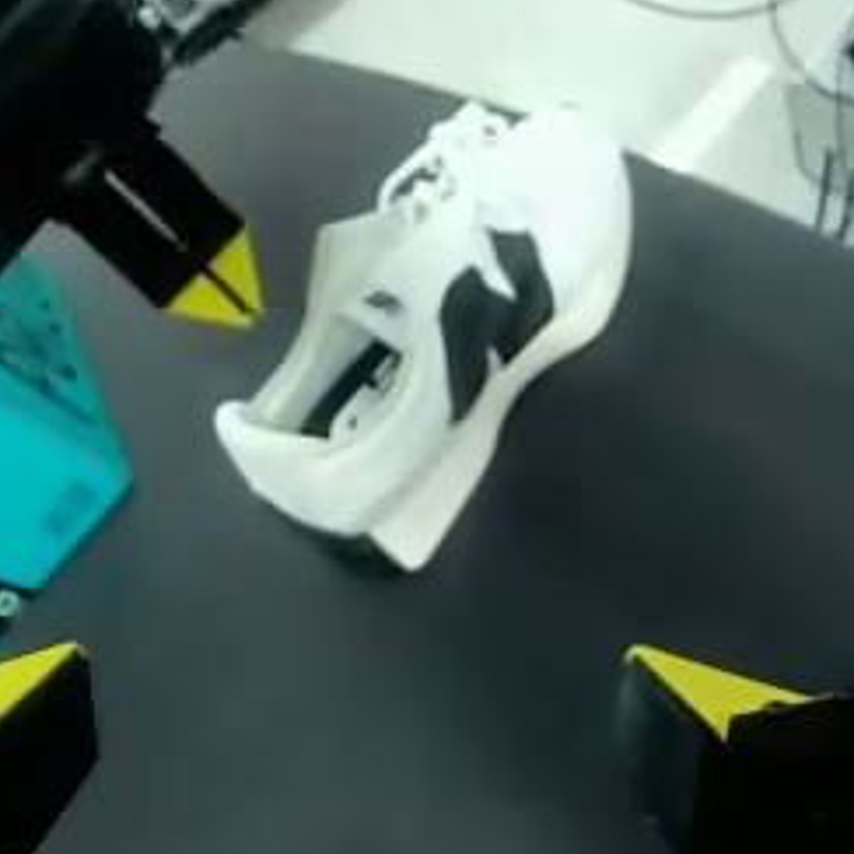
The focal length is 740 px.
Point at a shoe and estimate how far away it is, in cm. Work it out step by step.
Position in the image: (484, 267)
Opposite edges: (322, 229), (526, 383)
Size in the image = sqrt((526 - 322)**2 + (383 - 229)**2) = 256 px
Real size ~ 13.2 cm
Distance = focal length * real size / size in the image = 740 * 13.2 / 256 = 38.2 cm
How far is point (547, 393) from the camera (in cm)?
38.1
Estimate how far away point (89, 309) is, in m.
0.711
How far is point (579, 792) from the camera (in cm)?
26.5
